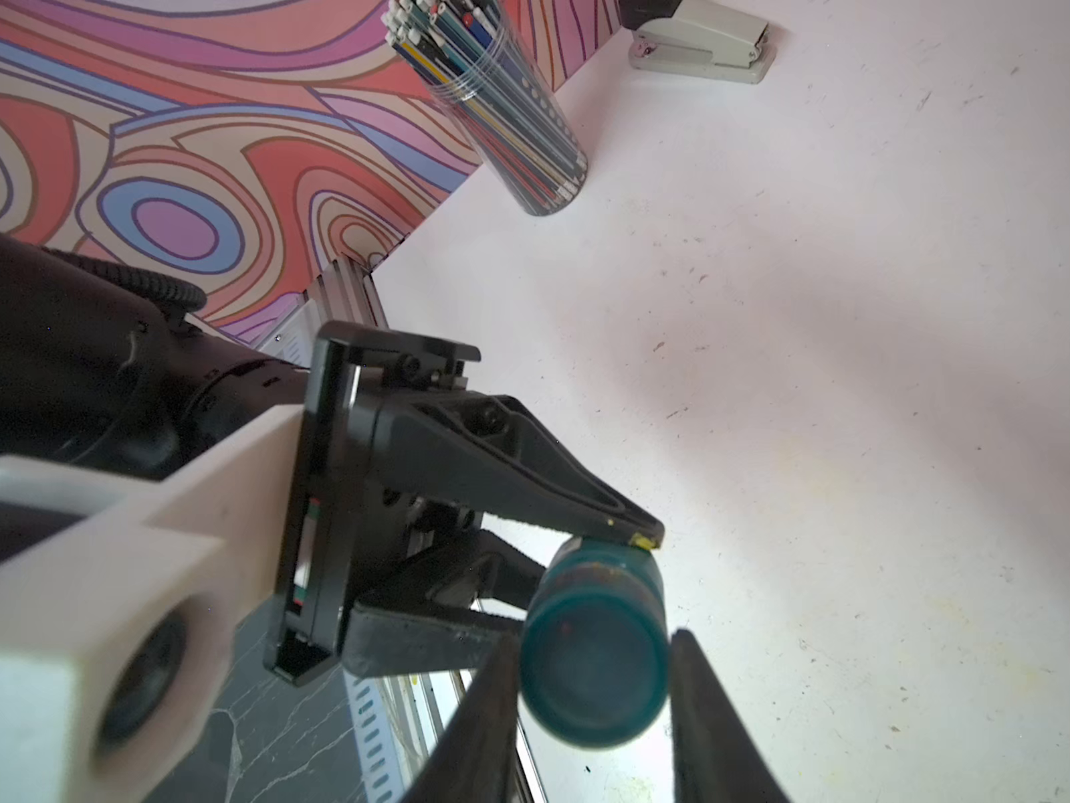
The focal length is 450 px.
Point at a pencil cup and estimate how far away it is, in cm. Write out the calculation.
Position in the image: (501, 104)
Edge pixels: (473, 63), (577, 193)
Apparent span = sqrt((577 - 473)**2 + (193 - 63)**2) = 166 px
Actual span ~ 14.0 cm
Depth = focal length * actual span / apparent span = 450 * 14.0 / 166 = 38.0 cm
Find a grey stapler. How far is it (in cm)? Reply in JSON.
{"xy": [693, 37], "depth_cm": 40.3}
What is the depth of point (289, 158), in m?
0.509
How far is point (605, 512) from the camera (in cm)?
12.3
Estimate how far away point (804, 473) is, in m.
0.299
